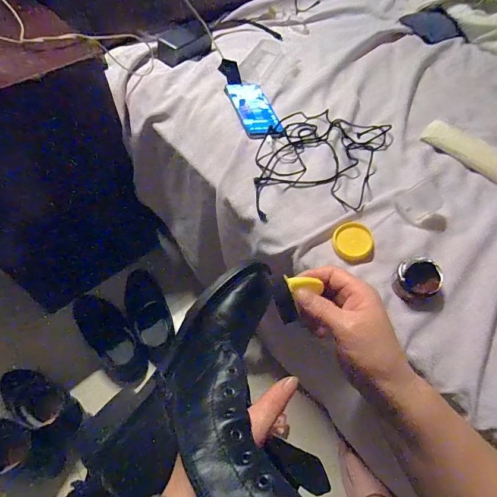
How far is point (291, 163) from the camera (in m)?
0.557
